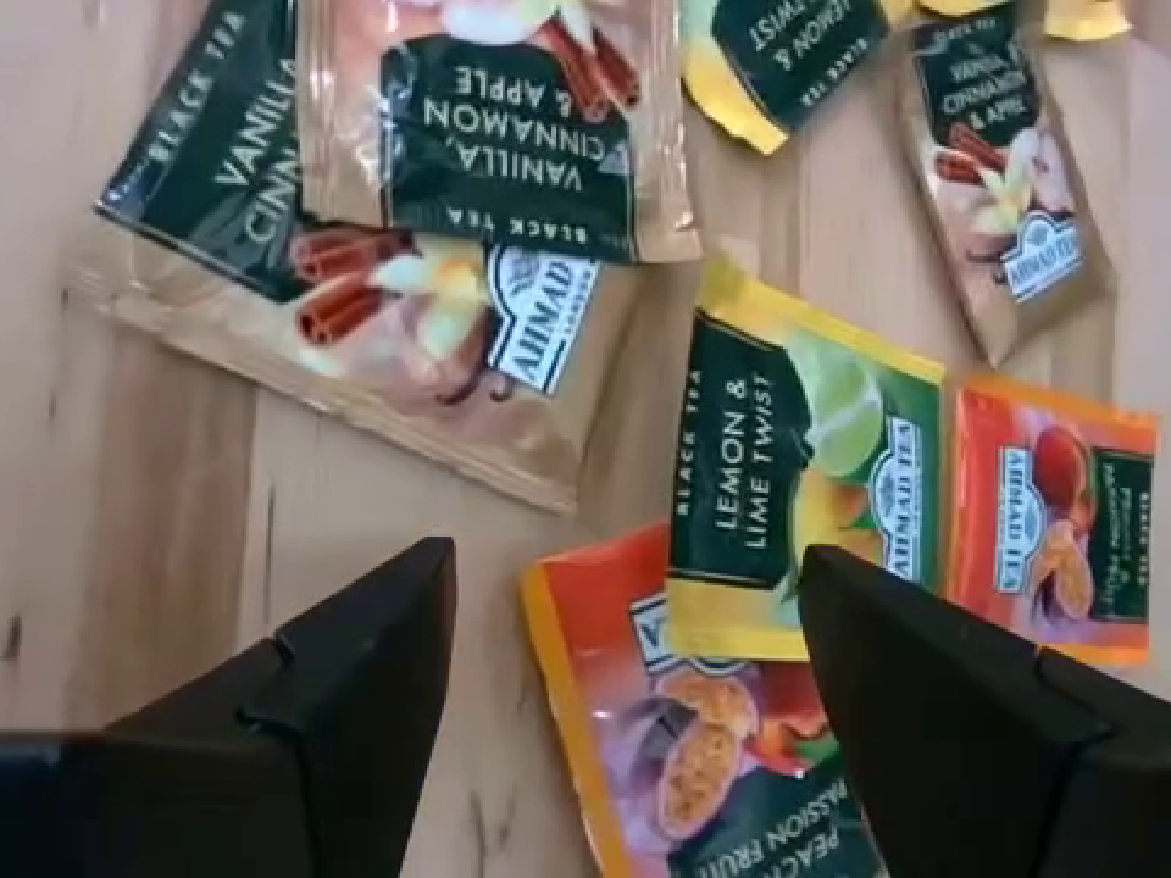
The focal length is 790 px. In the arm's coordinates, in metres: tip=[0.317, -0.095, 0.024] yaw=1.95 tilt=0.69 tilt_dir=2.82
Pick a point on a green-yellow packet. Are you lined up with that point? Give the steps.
Green-yellow packet: at (808, 437)
Going straight down, the gripper lands at: (579, 582)
Offset right in the picture ≈ 0.047 m
Offset up in the picture ≈ 0.026 m
Picture right, in the arm's axes = (cos(yaw), sin(yaw)) = (cos(1.95), sin(1.95)) = (-0.370, 0.929)
Picture up, in the arm's axes = (-sin(yaw), cos(yaw)) = (-0.929, -0.370)
Move = offset right × picture right + offset up × picture up = 0.047 × (-0.370, 0.929) + 0.026 × (-0.929, -0.370) = (-0.042, 0.034) m
Goal = tip + move = (0.317, -0.095) + (-0.042, 0.034) = (0.275, -0.061) m
Length of the move = √((-0.042)² + 0.034²) = 0.054 m
Lined up (within 0.02 m)? 0.054 ≥ 0.02, so no
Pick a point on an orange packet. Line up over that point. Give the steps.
Orange packet: at (1052, 452)
Going straight down, the gripper lands at: (579, 582)
Offset right in the picture ≈ 0.127 m
Offset up in the picture ≈ 0.029 m
Picture right, in the arm's axes = (cos(yaw), sin(yaw)) = (cos(1.95), sin(1.95)) = (-0.370, 0.929)
Picture up, in the arm's axes = (-sin(yaw), cos(yaw)) = (-0.929, -0.370)
Move = offset right × picture right + offset up × picture up = 0.127 × (-0.370, 0.929) + 0.029 × (-0.929, -0.370) = (-0.074, 0.107) m
Goal = tip + move = (0.317, -0.095) + (-0.074, 0.107) = (0.243, 0.012) m
Length of the move = √((-0.074)² + 0.107²) = 0.130 m
Lined up already (within 0.02 m)? 0.130 ≥ 0.02, so no
